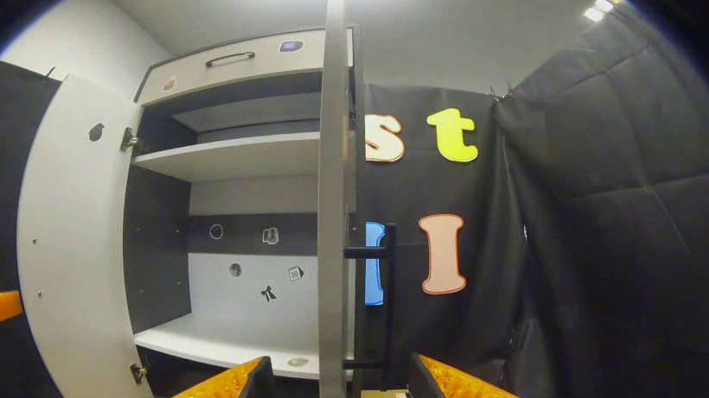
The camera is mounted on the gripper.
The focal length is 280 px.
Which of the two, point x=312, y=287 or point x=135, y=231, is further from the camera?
point x=312, y=287
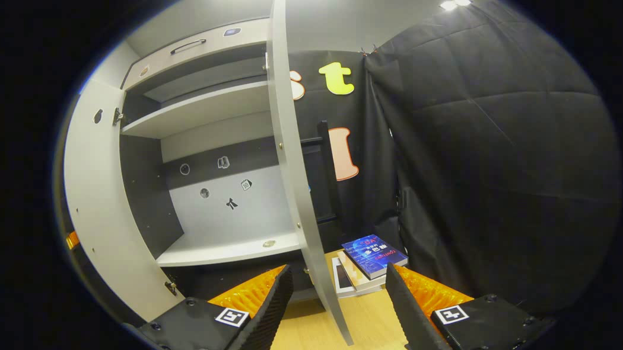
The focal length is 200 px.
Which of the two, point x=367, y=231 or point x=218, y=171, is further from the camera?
point x=367, y=231
